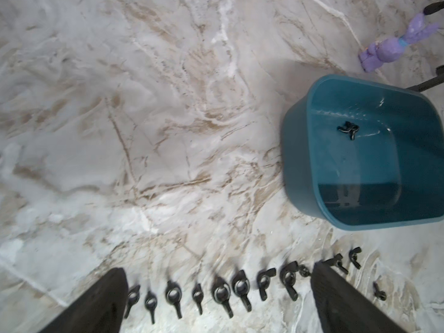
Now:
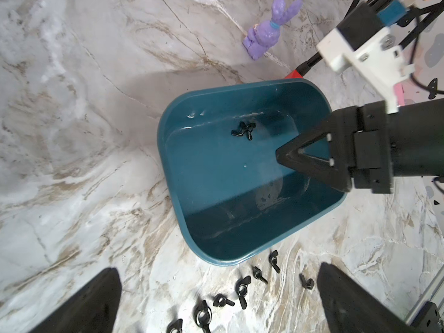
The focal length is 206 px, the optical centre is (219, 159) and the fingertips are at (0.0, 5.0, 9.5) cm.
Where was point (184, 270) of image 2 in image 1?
[279, 230]
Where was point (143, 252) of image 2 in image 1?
[252, 200]
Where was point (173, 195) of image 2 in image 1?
[300, 154]
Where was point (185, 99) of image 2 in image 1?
[330, 79]
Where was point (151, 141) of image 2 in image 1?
[274, 113]
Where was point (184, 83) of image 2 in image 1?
[307, 74]
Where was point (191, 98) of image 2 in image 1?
[335, 79]
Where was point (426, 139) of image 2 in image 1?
out of view
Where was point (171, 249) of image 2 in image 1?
[273, 207]
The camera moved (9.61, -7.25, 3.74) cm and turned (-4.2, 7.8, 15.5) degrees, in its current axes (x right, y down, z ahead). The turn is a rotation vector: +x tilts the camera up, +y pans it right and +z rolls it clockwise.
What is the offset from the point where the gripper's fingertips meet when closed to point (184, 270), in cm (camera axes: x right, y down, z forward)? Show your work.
In image 1: (279, 230)
Lens distortion: small
Corrected for the turn = (279, 230) rotated by (4.2, -7.8, -15.5) degrees = (263, 198)
Shift in x = 263 - 184 = 79 px
Pixels from centre = 263 - 219 = 44 px
Depth = (focal length * move right - pixels from centre * move ahead) / shift = (206 * 9.61 - 44 * 3.74) / 79 = (1979.66 - 164.56) / 79 = 1815.1 / 79 = 23.0 cm
Right of the camera: about -4.0 cm
Down from the camera: about 11.5 cm
Offset = (right, down, depth) - fingertips = (-4.0, 11.5, 23.0) - (0.0, 5.0, 9.5) = (-4.0, 6.5, 13.5) cm
Between the fingers? no
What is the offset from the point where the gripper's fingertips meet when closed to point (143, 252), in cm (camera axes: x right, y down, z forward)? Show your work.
In image 1: (252, 200)
Lens distortion: small
Corrected for the turn = (252, 200) rotated by (4.2, -7.8, -15.5) degrees = (231, 178)
Shift in x = 231 - 143 = 88 px
Pixels from centre = 231 - 219 = 12 px
Depth = (focal length * move right - pixels from centre * move ahead) / shift = (206 * 9.61 - 12 * 3.74) / 88 = (1979.66 - 44.88) / 88 = 1934.78 / 88 = 22.0 cm
Right of the camera: about -8.1 cm
Down from the camera: about 9.2 cm
Offset = (right, down, depth) - fingertips = (-8.1, 9.2, 22.0) - (0.0, 5.0, 9.5) = (-8.1, 4.2, 12.5) cm
Between the fingers? no
